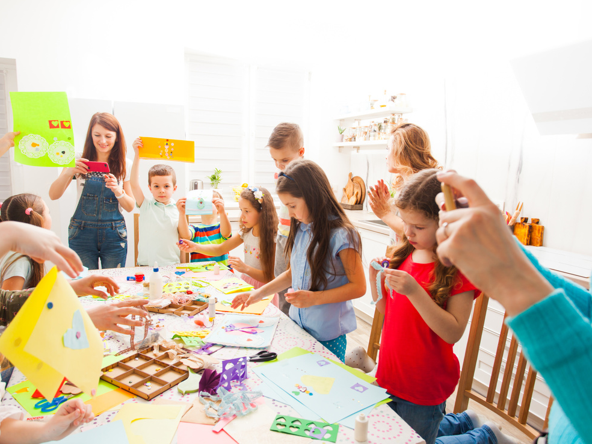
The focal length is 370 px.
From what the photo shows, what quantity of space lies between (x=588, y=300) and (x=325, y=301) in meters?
0.85

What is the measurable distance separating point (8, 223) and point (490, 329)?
242 cm

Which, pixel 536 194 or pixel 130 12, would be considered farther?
pixel 130 12

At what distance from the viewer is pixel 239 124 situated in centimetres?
414

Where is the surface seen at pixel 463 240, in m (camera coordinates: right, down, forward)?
(0.21, 0.02, 0.46)

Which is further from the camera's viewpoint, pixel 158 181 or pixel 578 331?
pixel 158 181

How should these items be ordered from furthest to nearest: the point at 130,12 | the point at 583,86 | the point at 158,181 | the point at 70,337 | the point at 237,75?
1. the point at 237,75
2. the point at 130,12
3. the point at 158,181
4. the point at 583,86
5. the point at 70,337

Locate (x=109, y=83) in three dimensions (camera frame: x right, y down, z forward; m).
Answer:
(-1.68, -1.25, 3.31)

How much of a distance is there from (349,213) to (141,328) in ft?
9.36

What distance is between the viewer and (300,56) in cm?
412

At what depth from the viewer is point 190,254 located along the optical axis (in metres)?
2.64

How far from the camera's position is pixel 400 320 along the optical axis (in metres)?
1.29

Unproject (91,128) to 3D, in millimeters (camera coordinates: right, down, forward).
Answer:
(-1287, -589, 2307)

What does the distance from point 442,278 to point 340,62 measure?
12.1 feet

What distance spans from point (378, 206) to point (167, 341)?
1.16m

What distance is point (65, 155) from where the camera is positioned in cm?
206

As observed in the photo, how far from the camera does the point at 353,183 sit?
4251 mm

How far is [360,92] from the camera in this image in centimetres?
412

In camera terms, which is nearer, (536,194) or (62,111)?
(62,111)

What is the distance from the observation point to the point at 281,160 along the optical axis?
2296 millimetres

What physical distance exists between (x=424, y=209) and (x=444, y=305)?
33 cm

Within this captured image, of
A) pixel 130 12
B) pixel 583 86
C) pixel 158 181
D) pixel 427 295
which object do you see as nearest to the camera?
pixel 427 295

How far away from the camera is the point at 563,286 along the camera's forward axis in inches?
28.4
